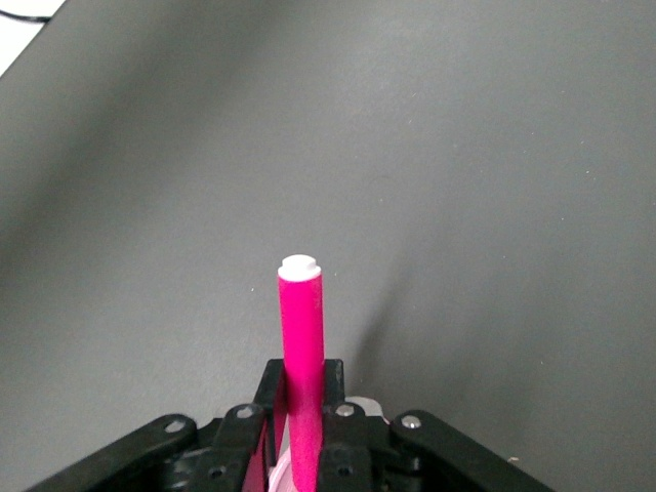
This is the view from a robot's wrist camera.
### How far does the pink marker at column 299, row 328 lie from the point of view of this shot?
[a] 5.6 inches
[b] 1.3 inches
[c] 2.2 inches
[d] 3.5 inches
a

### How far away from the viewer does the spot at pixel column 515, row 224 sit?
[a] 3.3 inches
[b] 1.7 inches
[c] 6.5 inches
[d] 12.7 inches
d

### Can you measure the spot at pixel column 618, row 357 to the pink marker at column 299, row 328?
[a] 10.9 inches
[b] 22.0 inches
a

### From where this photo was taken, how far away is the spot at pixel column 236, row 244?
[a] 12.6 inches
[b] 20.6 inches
a

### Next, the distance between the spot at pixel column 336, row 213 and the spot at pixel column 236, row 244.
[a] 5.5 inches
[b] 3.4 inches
b

